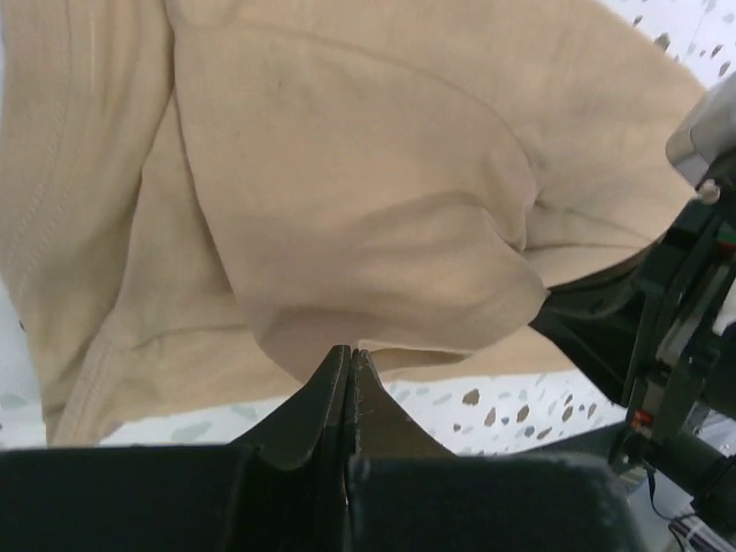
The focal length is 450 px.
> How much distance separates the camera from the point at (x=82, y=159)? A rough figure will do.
Maybe 16 cm.
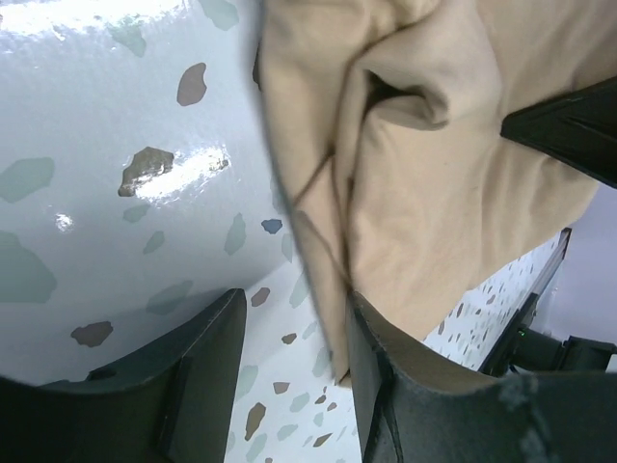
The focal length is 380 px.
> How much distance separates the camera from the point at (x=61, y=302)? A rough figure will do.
Maybe 10 cm.
